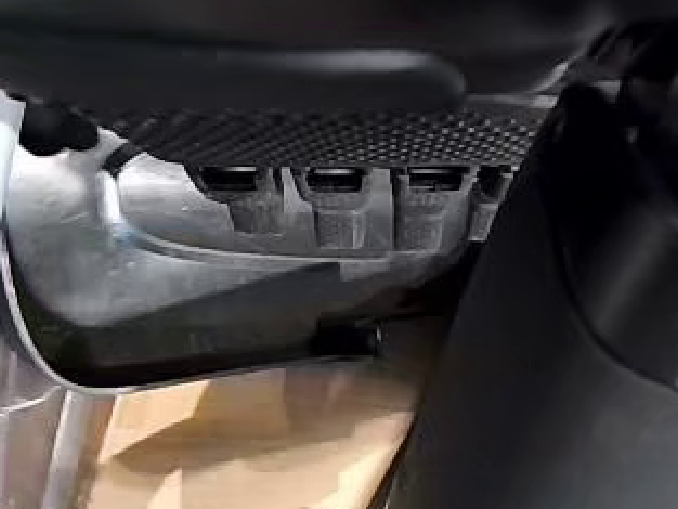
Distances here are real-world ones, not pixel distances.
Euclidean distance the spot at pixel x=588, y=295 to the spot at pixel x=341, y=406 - 0.315 m.
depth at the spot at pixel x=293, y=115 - 0.077 m.
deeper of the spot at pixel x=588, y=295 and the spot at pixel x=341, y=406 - The spot at pixel x=341, y=406.
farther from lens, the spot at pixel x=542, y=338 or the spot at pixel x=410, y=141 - The spot at pixel x=410, y=141.
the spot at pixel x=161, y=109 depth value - 0.074 m.
